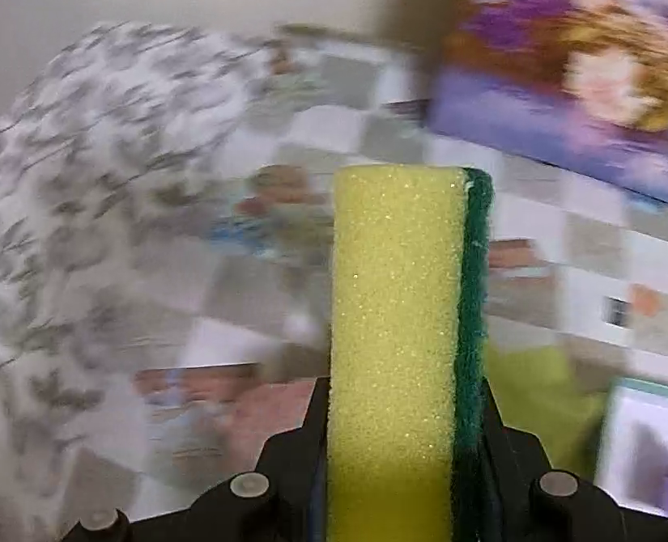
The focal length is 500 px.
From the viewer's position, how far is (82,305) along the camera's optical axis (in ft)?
1.176

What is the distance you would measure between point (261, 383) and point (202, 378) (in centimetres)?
4.2

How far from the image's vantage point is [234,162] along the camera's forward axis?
0.433 metres

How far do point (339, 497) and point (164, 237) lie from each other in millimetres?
339

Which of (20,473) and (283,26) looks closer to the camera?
(20,473)

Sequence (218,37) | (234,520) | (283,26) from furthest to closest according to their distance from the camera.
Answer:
(218,37), (283,26), (234,520)

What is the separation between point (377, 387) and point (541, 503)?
3.7 centimetres

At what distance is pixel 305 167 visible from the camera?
1.415 ft

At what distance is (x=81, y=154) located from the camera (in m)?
0.439

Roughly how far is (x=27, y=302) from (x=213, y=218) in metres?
0.178

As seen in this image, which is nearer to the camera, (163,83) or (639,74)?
(639,74)

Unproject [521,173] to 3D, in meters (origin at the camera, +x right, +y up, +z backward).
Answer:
(0.174, 0.092, -0.434)

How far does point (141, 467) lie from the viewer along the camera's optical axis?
0.299 meters

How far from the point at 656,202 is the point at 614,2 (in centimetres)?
21.0

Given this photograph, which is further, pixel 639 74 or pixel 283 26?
pixel 283 26

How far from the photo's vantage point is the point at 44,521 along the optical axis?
27.4 cm

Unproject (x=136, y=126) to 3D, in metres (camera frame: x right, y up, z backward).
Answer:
(-0.201, 0.142, -0.457)

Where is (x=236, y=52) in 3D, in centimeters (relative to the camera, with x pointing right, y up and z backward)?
(-11.6, 24.5, -51.9)

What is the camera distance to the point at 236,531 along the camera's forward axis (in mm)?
69

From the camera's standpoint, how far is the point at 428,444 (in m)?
0.089

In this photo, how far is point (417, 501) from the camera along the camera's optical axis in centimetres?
8.8

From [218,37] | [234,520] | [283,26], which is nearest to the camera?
[234,520]

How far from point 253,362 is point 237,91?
29.0 cm
